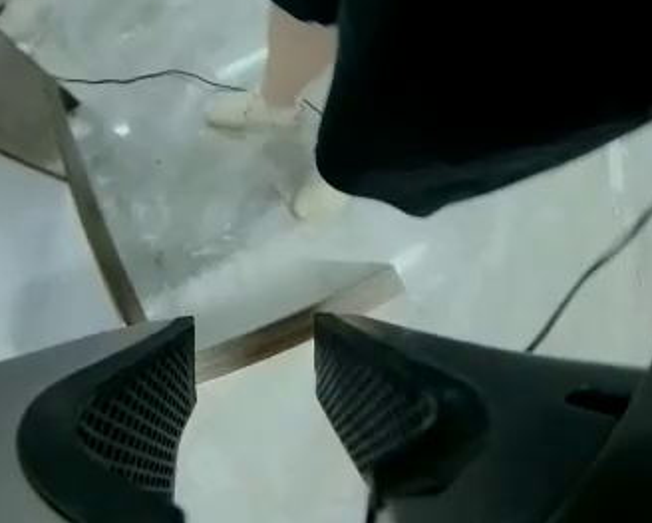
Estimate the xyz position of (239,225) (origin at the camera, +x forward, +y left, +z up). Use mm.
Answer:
(729, 213, 84)

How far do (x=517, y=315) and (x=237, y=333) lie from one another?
78.4 cm

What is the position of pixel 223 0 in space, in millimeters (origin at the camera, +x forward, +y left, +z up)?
(698, 303, 844)

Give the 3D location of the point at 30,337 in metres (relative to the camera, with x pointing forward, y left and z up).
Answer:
(0.446, 0.568, -0.202)

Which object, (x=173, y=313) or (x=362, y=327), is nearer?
(x=362, y=327)

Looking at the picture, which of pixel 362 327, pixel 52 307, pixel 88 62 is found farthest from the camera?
pixel 88 62

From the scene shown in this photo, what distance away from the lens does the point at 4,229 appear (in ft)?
1.388

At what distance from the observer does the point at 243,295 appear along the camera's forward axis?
736 mm

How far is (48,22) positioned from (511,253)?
1790mm

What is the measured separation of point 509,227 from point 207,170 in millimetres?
880

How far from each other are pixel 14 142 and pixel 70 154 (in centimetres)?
26.5

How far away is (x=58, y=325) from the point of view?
46.2cm

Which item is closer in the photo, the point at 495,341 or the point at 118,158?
the point at 118,158

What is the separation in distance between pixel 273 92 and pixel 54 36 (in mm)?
909

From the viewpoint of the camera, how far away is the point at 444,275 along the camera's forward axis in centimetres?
83.4

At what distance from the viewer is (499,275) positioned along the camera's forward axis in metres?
0.868

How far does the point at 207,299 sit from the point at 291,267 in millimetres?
221

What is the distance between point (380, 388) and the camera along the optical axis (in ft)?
0.260

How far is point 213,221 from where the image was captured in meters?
0.716

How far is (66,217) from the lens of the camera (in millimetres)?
464

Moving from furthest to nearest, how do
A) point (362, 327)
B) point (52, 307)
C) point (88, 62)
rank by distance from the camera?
point (88, 62)
point (52, 307)
point (362, 327)

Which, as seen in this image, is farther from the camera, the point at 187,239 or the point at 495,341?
the point at 495,341

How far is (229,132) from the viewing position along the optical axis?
0.713 m
